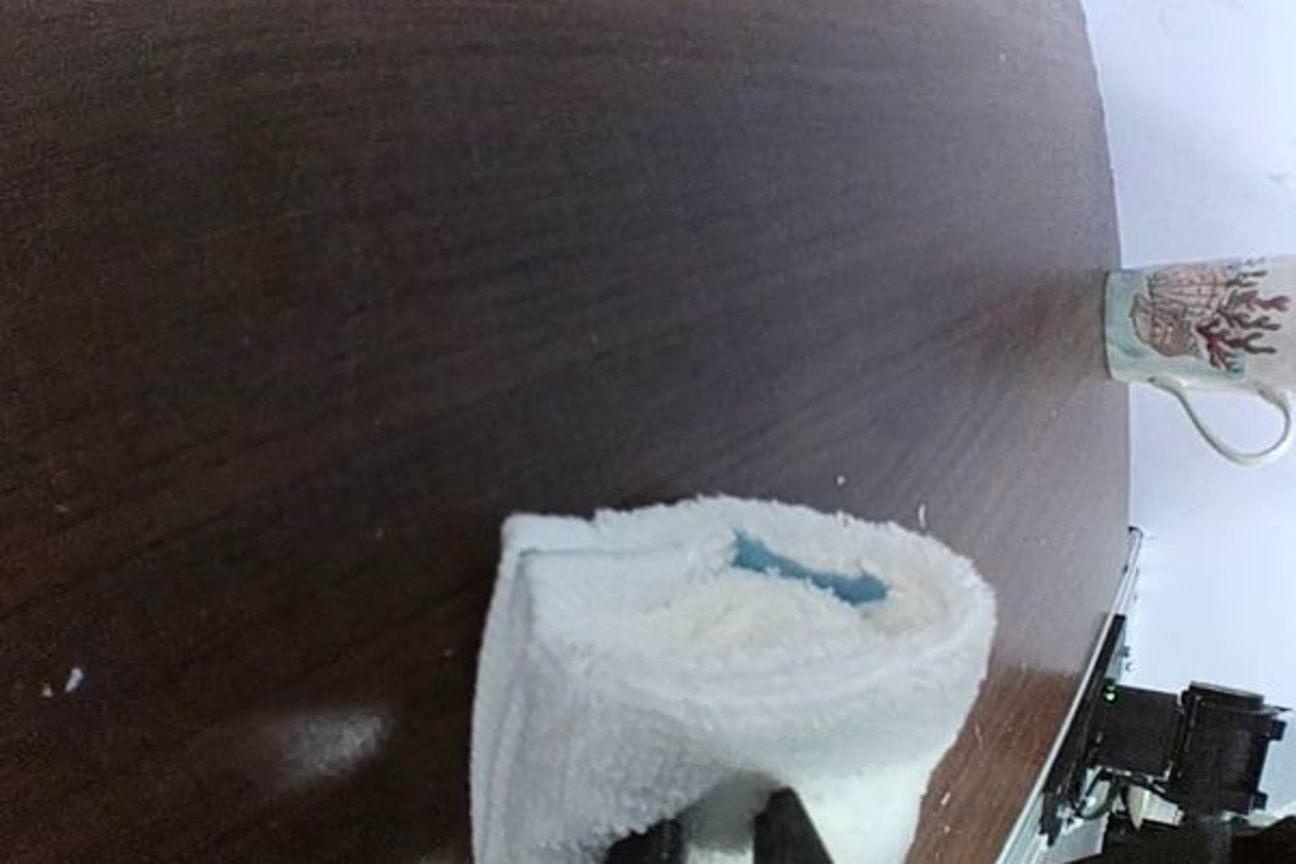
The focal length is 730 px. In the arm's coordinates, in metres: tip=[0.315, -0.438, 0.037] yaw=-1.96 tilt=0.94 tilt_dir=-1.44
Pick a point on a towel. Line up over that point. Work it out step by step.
Towel: at (698, 657)
Where the gripper would land: (585, 760)
Error right in the picture ≈ -0.013 m, after correcting for the viewing angle (in raw pixels, the point is right of the landing spot)
Error up in the picture ≈ 0.029 m
Picture right, in the arm's axes = (cos(yaw), sin(yaw)) = (cos(-1.96), sin(-1.96)) = (-0.379, -0.925)
Picture up, in the arm's axes = (-sin(yaw), cos(yaw)) = (0.925, -0.379)
Move = error right × picture right + error up × picture up = -0.013 × (-0.379, -0.925) + 0.029 × (0.925, -0.379) = (0.032, 0.001) m
Target = tip + move = (0.315, -0.438) + (0.032, 0.001) = (0.347, -0.437) m
Distance to move = √(0.032² + 0.001²) = 0.032 m
Lined up before the move (within 0.02 m)? 0.032 ≥ 0.02, so no
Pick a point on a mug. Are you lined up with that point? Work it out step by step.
Mug: at (1225, 325)
Where the gripper would land: (585, 760)
Error right in the picture ≈ 0.395 m
Error up in the picture ≈ 0.120 m
Picture right, in the arm's axes = (cos(yaw), sin(yaw)) = (cos(-1.96), sin(-1.96)) = (-0.379, -0.925)
Picture up, in the arm's axes = (-sin(yaw), cos(yaw)) = (0.925, -0.379)
Move = error right × picture right + error up × picture up = 0.395 × (-0.379, -0.925) + 0.120 × (0.925, -0.379) = (-0.039, -0.411) m
Target = tip + move = (0.315, -0.438) + (-0.039, -0.411) = (0.276, -0.849) m
Distance to move = √((-0.039)² + (-0.411)²) = 0.413 m
Lined up (within 0.02 m)? 0.413 ≥ 0.02, so no
